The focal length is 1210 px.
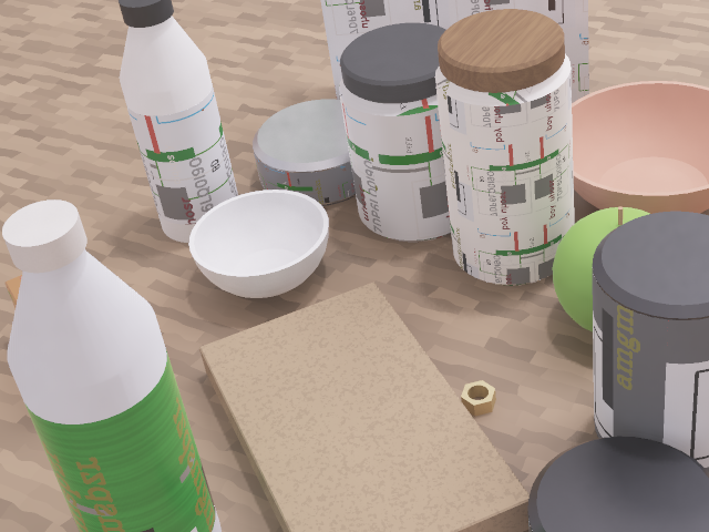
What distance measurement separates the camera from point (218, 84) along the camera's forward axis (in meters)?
0.937

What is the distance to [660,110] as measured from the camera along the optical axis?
2.552ft

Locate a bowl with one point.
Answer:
(260, 242)

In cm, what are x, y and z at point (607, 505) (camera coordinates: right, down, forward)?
(11.0, 10.4, 52.8)

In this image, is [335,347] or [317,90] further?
[317,90]

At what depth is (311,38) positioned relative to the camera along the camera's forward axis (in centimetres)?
97.6

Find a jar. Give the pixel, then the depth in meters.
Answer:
[506, 143], 0.636 meters

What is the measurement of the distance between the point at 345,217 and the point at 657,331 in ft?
0.980

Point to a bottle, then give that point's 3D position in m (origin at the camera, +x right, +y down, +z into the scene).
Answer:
(100,385), at (-0.102, 0.048, 0.481)

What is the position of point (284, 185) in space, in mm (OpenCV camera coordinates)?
(-46, -52, 784)

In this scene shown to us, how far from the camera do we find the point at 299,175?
77.3 centimetres

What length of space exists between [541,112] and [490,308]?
123 millimetres

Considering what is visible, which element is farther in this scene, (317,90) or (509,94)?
(317,90)

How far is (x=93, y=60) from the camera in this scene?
0.997 m

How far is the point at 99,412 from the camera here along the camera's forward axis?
0.489 meters

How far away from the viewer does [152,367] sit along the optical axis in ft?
1.636

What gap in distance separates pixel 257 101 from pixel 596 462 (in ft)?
1.498

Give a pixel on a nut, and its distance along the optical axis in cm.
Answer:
[479,391], 63.6 cm

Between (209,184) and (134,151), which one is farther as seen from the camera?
(134,151)

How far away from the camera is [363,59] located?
70.1 cm

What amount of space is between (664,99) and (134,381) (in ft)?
1.419
